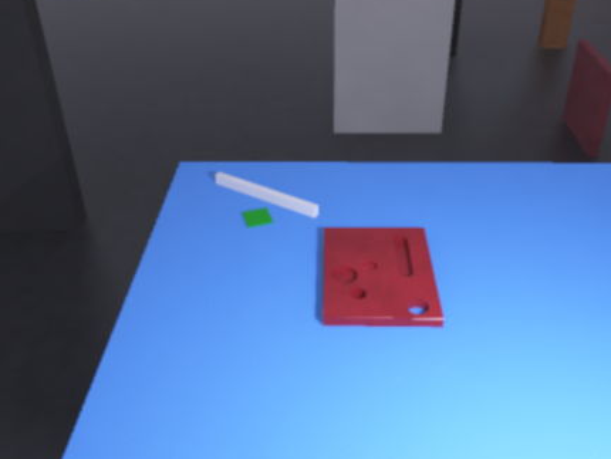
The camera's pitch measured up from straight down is 54°.
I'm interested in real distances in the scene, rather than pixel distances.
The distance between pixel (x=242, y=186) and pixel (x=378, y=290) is 0.378 m.
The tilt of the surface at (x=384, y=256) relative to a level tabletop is 0°.
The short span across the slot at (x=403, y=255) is 0.023 m.
